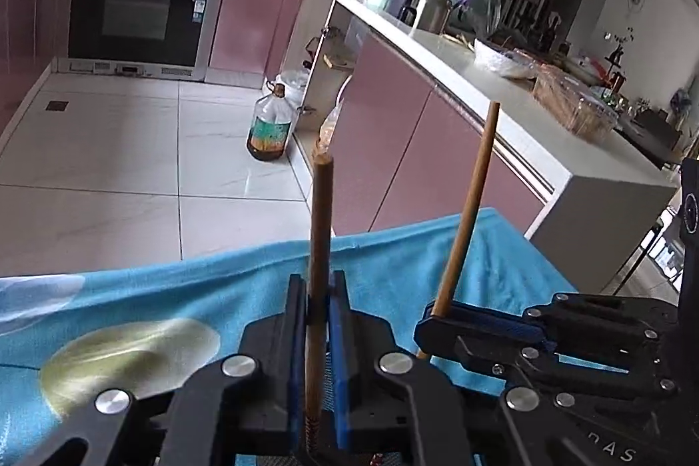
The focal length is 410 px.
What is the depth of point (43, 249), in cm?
108.9
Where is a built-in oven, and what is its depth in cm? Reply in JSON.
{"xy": [144, 6], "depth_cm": 191.8}
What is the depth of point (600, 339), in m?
0.145
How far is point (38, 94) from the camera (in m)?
1.739
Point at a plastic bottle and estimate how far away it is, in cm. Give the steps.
Pixel: (270, 123)
Endpoints: (264, 161), (280, 83)
Apparent span = √((280 - 264)² + (161 - 83)²) = 80 px
True span ≈ 34.9 cm
Depth = focal length × true span / apparent span = 410 × 34.9 / 80 = 178.9 cm
